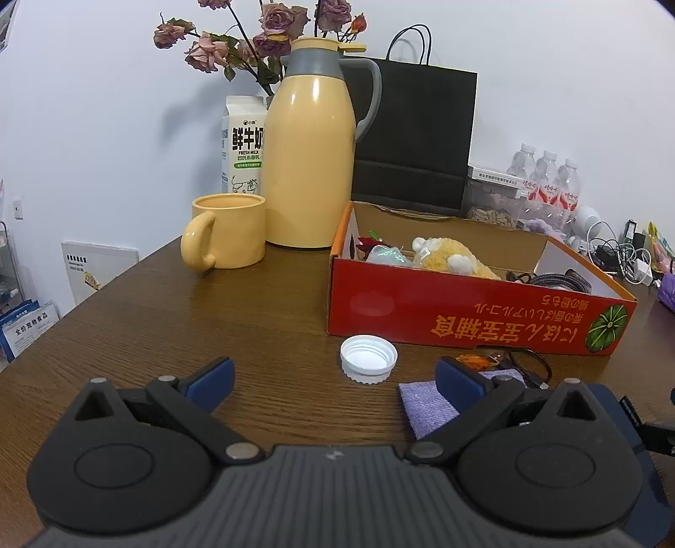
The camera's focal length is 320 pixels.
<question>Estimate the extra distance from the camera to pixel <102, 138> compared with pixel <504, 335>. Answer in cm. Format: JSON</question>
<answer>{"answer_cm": 41.1}</answer>
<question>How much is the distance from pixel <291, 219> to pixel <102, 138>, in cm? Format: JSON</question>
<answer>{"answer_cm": 73.4}</answer>
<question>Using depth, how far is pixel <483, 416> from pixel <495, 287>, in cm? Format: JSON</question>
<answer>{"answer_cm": 17.5}</answer>
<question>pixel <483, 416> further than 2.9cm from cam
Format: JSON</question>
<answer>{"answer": true}</answer>
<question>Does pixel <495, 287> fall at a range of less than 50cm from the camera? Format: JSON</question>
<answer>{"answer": true}</answer>
